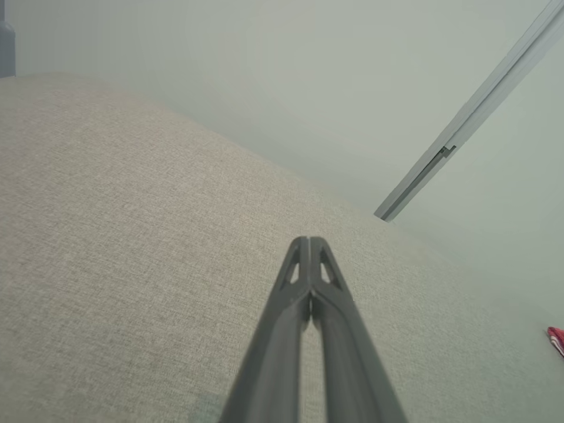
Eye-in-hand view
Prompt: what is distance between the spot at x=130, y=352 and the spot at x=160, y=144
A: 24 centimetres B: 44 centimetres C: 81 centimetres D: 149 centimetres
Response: A

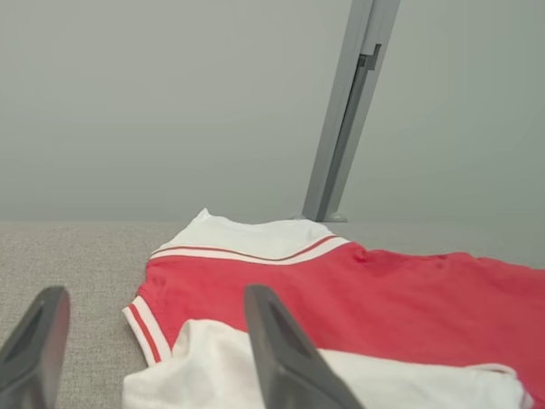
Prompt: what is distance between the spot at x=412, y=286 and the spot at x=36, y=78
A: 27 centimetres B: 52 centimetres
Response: B

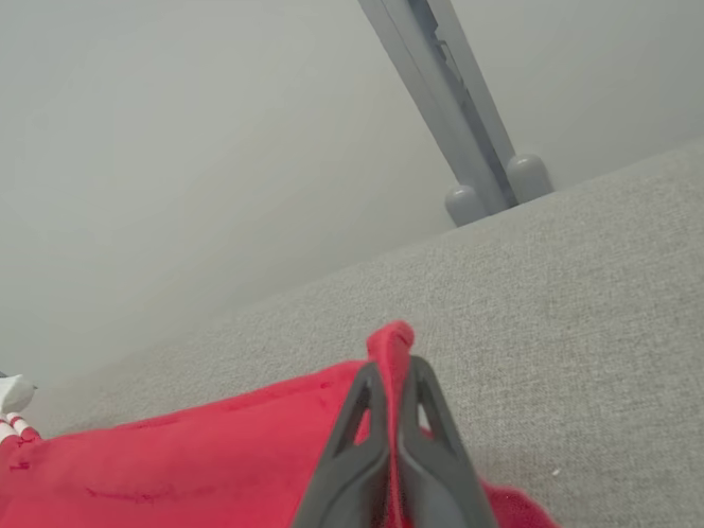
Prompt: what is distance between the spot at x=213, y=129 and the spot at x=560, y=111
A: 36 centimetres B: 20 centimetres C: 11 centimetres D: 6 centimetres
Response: A

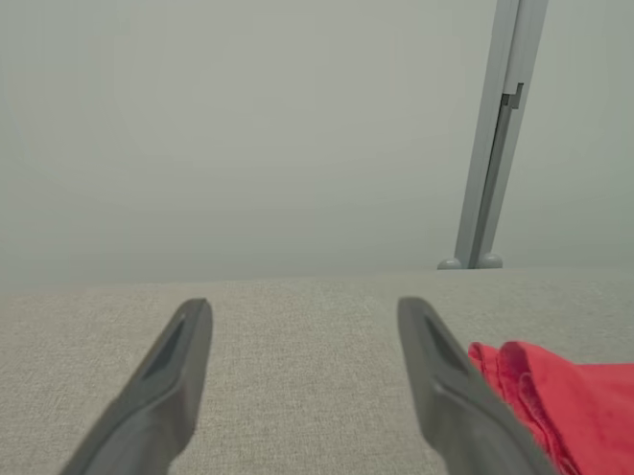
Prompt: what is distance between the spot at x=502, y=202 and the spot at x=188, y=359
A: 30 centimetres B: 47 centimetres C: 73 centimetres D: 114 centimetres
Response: C

